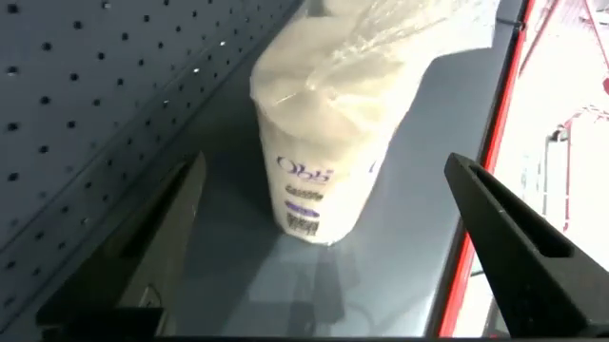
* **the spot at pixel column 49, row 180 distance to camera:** 233 millimetres
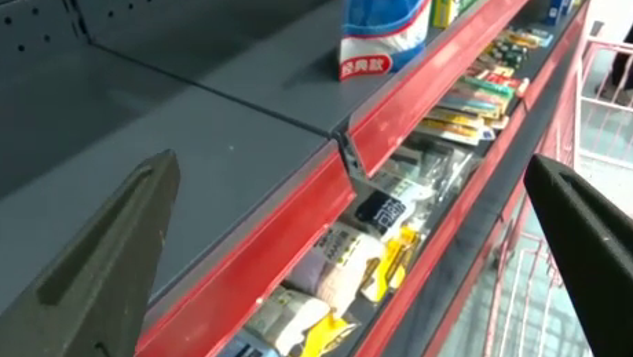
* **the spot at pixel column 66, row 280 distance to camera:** 90 millimetres
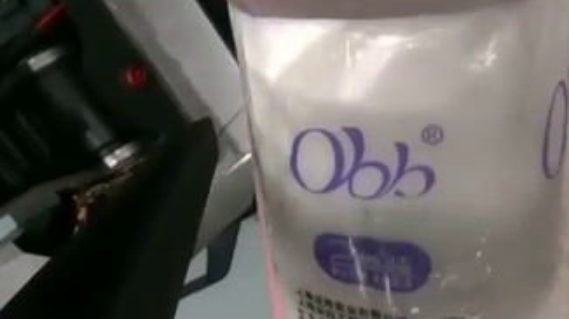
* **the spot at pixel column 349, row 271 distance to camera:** 116 millimetres
